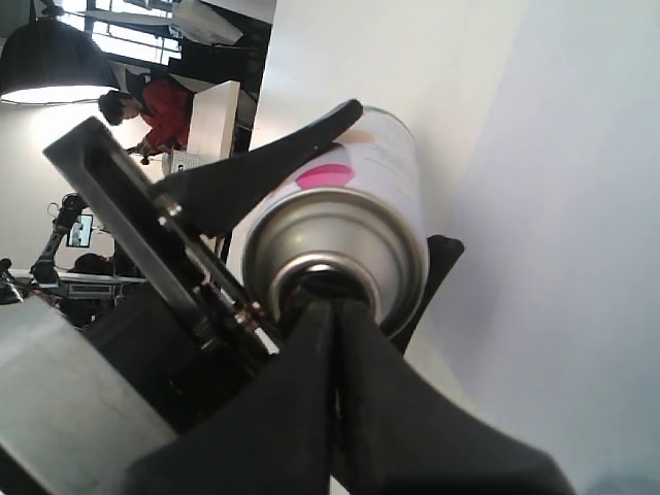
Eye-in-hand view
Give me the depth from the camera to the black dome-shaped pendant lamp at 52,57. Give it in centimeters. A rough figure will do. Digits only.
282
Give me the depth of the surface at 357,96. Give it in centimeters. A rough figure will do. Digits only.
40
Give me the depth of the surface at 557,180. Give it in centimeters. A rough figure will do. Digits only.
20
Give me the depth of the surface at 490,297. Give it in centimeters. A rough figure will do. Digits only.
23
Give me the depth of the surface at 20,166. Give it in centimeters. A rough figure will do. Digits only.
315
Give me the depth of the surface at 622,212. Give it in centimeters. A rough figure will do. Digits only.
17
